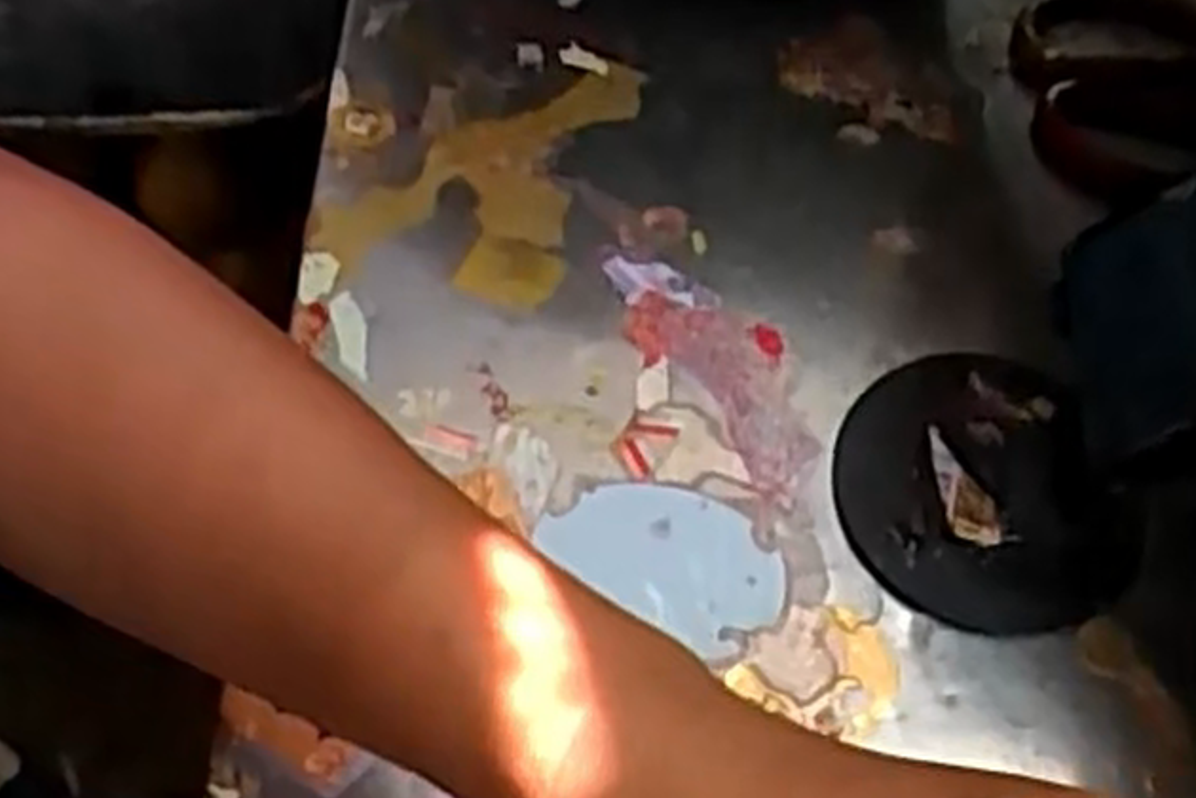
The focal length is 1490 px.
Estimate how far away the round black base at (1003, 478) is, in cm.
44.0
